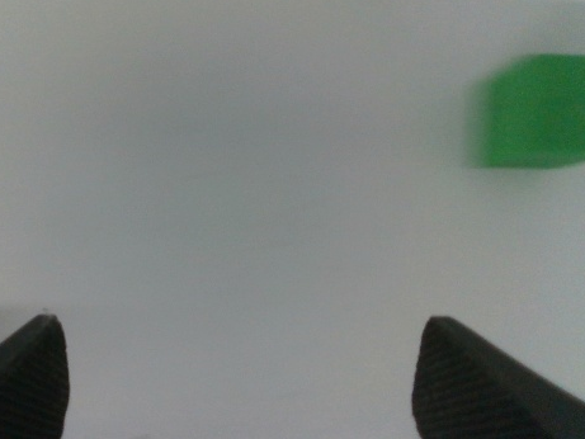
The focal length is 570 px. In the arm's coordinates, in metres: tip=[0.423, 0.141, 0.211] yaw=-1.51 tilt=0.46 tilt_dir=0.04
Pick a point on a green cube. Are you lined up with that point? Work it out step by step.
Green cube: at (547, 97)
Spot straight below the gripper: (216, 305)
Offset right in the image: about 0.162 m
Offset up in the image: about 0.106 m
Image right, in the arm's axes = (cos(yaw), sin(yaw)) = (cos(-1.51), sin(-1.51)) = (0.061, -0.998)
Image up, in the arm's axes = (-sin(yaw), cos(yaw)) = (0.998, 0.061)
Move = offset right * image right + offset up * image up = 0.162 * (0.061, -0.998) + 0.106 * (0.998, 0.061) = (0.116, -0.155) m
Target = tip + move = (0.423, 0.141) + (0.116, -0.155) = (0.539, -0.014) m
Distance to move = sqrt(0.116^2 + (-0.155)^2) = 0.194 m
Lined up (within 0.02 m)? 0.194 >= 0.02, so no
